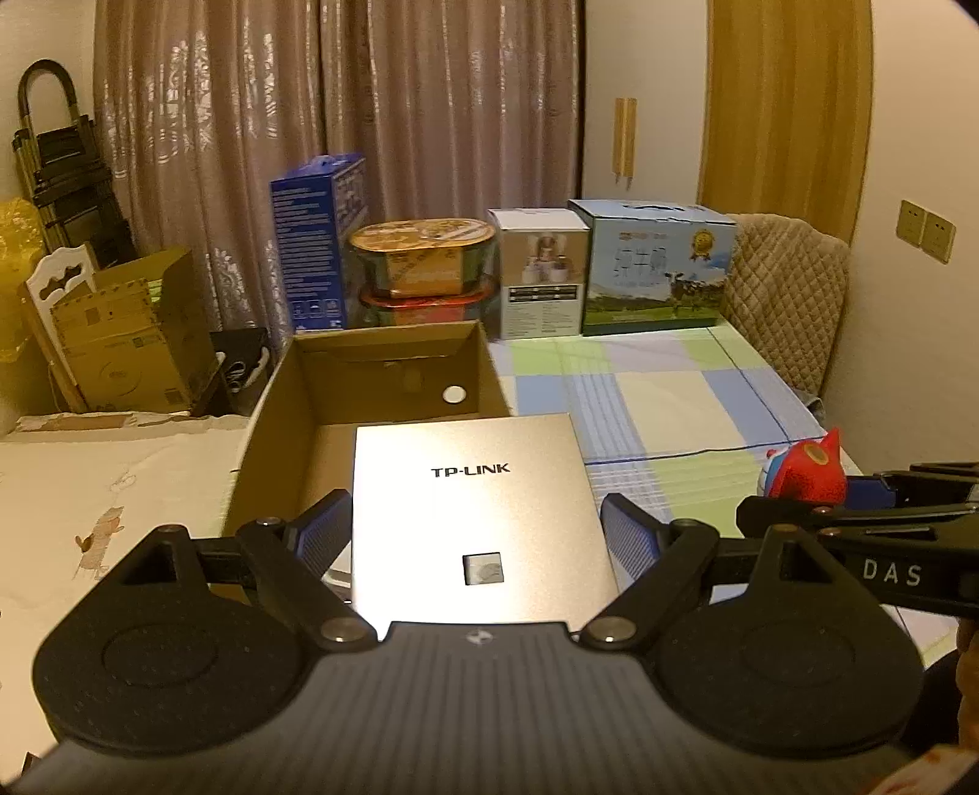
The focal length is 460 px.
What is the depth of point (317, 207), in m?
0.542
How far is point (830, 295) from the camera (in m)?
0.815
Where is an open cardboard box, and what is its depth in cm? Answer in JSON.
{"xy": [368, 380], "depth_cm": 51.5}
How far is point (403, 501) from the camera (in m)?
0.149
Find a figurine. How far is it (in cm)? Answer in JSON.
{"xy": [808, 471], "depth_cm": 15.2}
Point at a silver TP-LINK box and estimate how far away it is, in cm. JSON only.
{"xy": [478, 508], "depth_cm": 14.8}
